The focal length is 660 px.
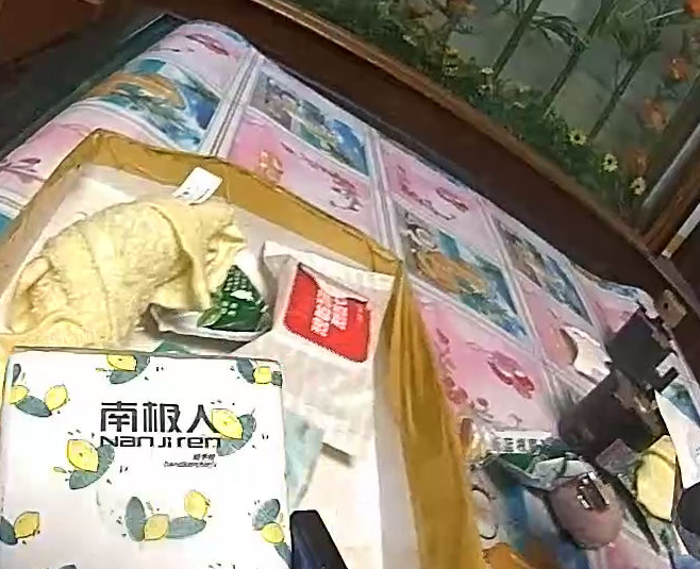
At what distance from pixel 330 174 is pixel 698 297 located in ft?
4.898

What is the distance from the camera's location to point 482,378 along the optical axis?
16.71 inches

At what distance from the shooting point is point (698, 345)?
1570 mm

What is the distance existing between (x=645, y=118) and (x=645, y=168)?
0.124 metres

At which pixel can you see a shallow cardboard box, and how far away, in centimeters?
(444, 441), 26.1 centimeters

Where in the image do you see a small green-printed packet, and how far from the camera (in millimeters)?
(236,298), 284 millimeters

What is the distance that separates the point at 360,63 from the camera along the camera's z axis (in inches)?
52.62

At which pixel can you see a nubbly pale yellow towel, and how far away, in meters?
(119, 266), 0.216 meters

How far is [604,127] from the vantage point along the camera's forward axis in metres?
1.538

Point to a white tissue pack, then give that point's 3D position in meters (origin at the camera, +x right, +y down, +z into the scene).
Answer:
(146, 526), at (-0.032, 0.040, 0.098)

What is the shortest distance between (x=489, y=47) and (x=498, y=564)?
134.1 cm

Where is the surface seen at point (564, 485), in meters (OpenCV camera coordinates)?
(0.127, 0.106, 0.347)

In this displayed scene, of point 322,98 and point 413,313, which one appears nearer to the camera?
point 413,313

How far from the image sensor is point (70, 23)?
4.051ft

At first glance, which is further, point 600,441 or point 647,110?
point 647,110

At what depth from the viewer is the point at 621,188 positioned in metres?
1.564

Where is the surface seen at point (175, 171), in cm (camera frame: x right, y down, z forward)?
(-8.9, -6.0, 33.1)

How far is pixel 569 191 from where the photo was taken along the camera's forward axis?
1.502m

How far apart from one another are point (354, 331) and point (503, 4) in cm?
133.0

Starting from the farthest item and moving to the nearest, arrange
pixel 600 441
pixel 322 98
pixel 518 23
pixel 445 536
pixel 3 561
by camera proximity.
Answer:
1. pixel 518 23
2. pixel 322 98
3. pixel 600 441
4. pixel 445 536
5. pixel 3 561

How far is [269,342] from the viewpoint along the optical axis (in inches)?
10.35
